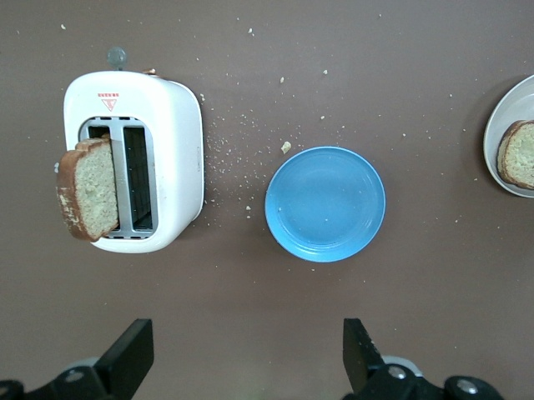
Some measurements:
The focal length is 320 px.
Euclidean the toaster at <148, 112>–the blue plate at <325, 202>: 311 mm
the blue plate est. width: 196 mm
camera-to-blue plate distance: 547 mm
